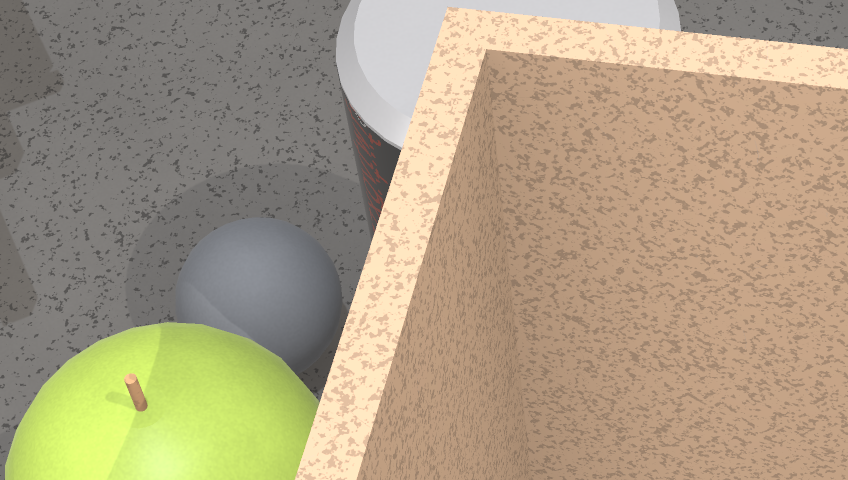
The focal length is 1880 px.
does the point at (556, 9) sit further than 6 inches away from the lens
(Y/N) Answer: Y
How much distance separates the camera from the ball at (263, 288)? No need to be exact. Use a full sentence. Answer: From the lens, the ball at (263, 288) is about 17 inches away.
Is the separation between the point at (228, 469) and the camera under 30 inches? (Y/N) Answer: Y
Find the depth of the point at (368, 290). No need to be exact. Use a full sentence. Answer: The estimated depth of the point at (368, 290) from the camera is 10 inches.
What depth would a depth sensor at the camera report for the point at (344, 138)? No need to be exact. Use a full sentence. Answer: In this image, the depth of the point at (344, 138) is roughly 20 inches.
Under 21 inches from the camera, the point at (406, 292)? (Y/N) Answer: Y
